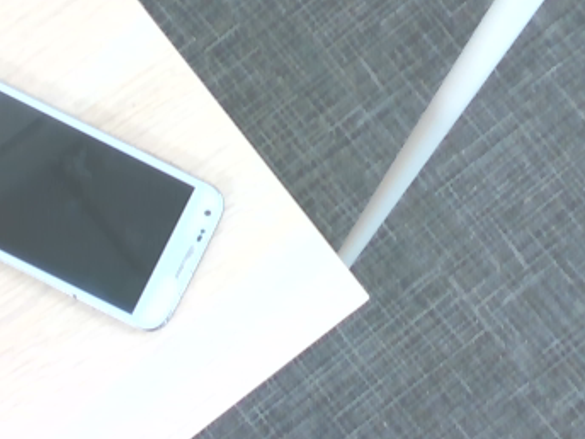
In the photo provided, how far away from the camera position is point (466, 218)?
1125 millimetres

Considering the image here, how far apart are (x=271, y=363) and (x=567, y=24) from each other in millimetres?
815

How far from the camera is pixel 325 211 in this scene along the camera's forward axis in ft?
3.71

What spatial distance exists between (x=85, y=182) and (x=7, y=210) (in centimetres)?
3.5

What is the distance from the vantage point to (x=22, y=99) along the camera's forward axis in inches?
16.88

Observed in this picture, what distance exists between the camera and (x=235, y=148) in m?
0.44

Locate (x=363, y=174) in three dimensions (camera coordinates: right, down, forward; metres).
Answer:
(0.077, -0.050, 1.135)

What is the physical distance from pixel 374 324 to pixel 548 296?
187mm

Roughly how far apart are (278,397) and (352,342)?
99 millimetres

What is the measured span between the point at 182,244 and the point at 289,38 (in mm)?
740

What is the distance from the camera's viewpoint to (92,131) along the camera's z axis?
0.43 metres

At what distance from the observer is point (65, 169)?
427 millimetres

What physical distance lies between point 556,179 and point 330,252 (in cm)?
74.7

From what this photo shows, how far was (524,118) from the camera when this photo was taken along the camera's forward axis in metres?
1.13

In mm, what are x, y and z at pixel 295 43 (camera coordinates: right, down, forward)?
(3, -194, 1137)

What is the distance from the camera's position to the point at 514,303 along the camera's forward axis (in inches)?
44.21

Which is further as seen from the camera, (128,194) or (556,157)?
(556,157)

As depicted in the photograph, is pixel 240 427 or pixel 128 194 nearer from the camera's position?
pixel 128 194

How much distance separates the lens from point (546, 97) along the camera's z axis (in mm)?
1135

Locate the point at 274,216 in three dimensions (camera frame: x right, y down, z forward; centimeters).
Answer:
(-0.8, -0.1, 43.6)

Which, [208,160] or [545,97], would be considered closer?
[208,160]
